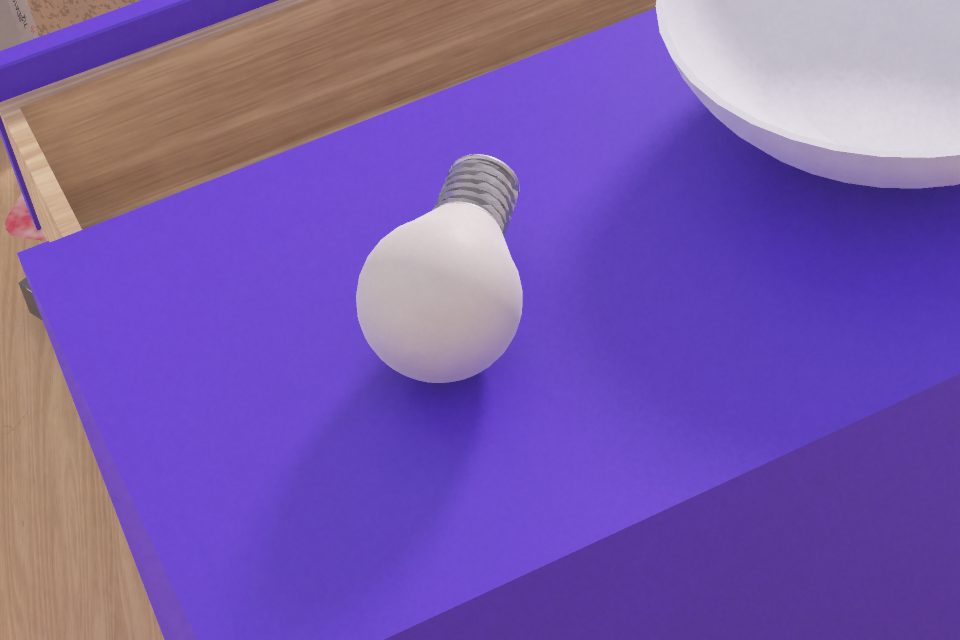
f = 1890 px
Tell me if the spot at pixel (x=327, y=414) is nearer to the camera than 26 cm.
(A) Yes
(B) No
B
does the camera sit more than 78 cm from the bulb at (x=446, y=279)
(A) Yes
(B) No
B
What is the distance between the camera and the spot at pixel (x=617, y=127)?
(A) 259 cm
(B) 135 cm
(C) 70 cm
C
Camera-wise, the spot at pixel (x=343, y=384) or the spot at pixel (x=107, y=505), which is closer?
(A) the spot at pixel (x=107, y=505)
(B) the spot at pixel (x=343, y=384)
B
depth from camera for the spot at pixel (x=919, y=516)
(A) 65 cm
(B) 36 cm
A
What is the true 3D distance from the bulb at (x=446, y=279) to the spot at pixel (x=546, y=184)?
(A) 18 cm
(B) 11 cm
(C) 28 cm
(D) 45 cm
B
